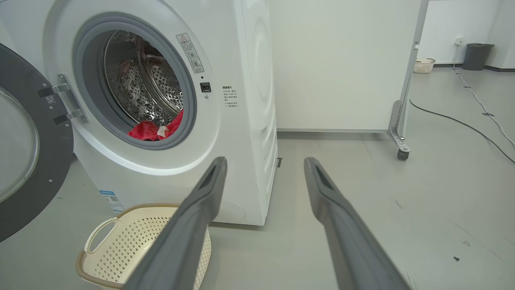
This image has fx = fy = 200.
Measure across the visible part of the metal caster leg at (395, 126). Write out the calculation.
Actual size ≈ 26.8 cm
Endpoints: (392, 107), (402, 159)
Apparent size = √((402 - 392)² + (159 - 107)²) = 53 px
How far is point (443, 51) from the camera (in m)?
2.42
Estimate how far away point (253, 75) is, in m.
0.49
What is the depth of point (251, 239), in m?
0.66
